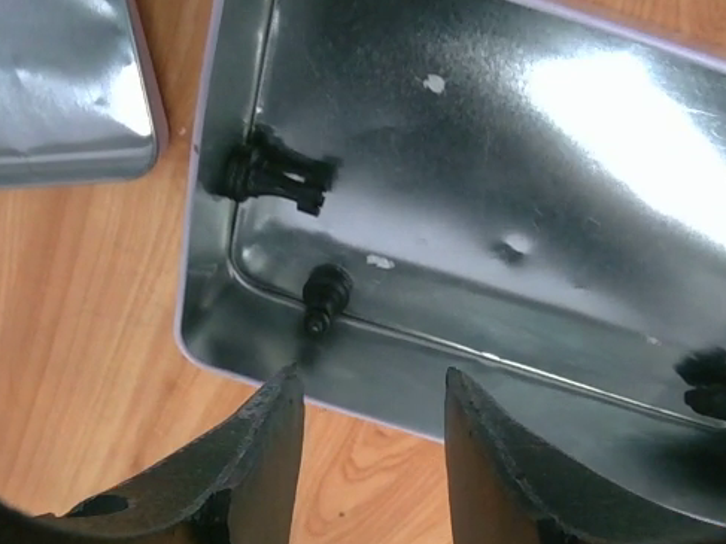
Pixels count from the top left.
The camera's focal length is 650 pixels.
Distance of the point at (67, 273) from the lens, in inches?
9.3 inches

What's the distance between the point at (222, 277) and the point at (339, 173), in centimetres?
4.9 centimetres

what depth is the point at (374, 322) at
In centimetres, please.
22.2 centimetres

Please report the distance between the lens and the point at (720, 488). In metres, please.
0.207 metres

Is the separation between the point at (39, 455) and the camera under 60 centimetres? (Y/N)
Y

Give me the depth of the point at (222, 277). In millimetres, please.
205 millimetres

